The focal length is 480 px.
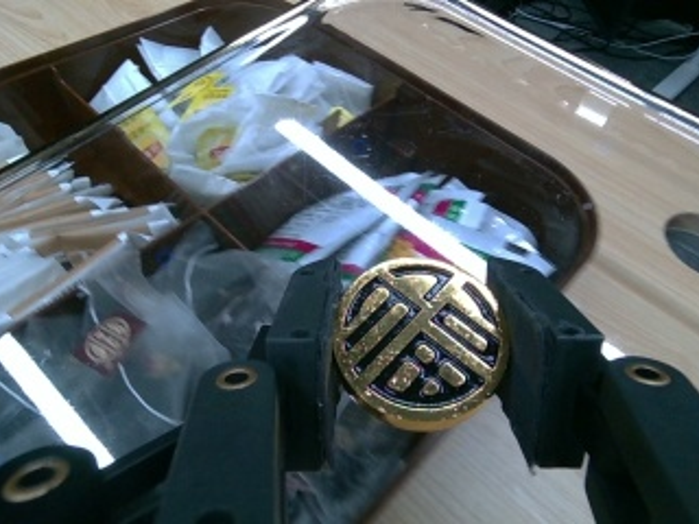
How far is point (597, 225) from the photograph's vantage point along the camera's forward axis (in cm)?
18.8

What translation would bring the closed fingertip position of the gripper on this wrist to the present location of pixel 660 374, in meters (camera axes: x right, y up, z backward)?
(0.030, -0.010, 0.047)

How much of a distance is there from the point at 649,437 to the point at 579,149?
301 millimetres

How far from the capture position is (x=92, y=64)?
25.2 centimetres

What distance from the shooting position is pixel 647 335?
0.762 ft

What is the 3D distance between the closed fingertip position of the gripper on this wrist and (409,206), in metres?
0.099

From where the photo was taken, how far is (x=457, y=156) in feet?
0.812

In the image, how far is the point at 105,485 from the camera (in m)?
0.060

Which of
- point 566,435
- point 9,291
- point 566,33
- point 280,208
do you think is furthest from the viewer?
point 566,33

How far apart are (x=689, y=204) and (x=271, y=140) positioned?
258mm

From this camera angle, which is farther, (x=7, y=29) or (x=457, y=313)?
(x=7, y=29)

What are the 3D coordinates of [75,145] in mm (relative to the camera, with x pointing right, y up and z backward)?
(-134, 57, -238)

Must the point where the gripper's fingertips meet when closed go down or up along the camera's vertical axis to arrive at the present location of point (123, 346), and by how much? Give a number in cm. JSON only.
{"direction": "down", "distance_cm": 2.0}

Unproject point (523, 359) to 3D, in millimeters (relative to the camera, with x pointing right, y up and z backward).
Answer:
(30, -17, -79)

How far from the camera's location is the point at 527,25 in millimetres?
1646

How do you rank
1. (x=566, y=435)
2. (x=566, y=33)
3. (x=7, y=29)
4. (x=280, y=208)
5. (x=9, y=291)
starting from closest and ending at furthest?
1. (x=566, y=435)
2. (x=9, y=291)
3. (x=280, y=208)
4. (x=7, y=29)
5. (x=566, y=33)

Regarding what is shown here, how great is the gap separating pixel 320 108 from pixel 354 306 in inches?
7.23

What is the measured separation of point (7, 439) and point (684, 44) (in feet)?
6.931

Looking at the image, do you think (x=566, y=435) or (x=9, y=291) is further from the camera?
(x=9, y=291)

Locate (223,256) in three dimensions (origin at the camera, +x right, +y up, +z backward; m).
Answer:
(-0.047, 0.002, -0.180)

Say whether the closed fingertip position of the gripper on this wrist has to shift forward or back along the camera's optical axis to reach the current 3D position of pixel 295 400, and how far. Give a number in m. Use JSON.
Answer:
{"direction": "back", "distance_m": 0.039}

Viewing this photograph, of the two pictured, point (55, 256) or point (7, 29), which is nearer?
point (55, 256)

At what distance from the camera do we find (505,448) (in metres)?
0.198

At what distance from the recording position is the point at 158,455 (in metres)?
0.065

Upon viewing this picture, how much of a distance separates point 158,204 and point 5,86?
109 millimetres

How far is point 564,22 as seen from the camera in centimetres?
164.9

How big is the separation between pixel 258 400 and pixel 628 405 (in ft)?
0.157
